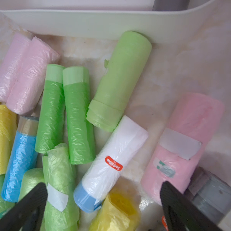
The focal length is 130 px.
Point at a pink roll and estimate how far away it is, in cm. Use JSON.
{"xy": [184, 140], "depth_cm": 15.0}
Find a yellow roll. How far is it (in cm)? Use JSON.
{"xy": [116, 212], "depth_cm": 17.6}
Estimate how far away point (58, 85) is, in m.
0.224
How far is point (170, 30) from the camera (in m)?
0.162
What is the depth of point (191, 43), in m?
0.198
